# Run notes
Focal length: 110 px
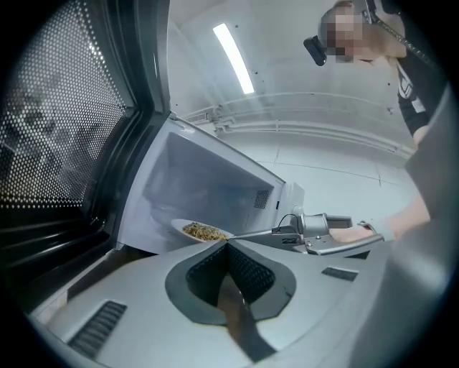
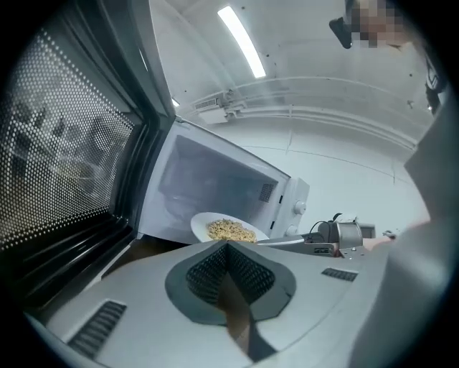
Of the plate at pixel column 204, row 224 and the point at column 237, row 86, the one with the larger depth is the point at column 237, row 86.
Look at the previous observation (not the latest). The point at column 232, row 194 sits 443 mm from the camera.
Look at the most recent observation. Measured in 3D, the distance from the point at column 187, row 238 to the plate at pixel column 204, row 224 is 73 mm.
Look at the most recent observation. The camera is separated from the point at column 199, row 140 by 202 mm.
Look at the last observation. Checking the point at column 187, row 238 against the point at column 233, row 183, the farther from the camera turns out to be the point at column 233, row 183.
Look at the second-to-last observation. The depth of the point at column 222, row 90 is 2169 mm.
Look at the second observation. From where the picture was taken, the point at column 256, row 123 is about 2646 mm away.
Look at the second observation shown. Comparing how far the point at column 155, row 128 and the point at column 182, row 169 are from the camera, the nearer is the point at column 155, row 128.
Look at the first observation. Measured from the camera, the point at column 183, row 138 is 180 mm away.
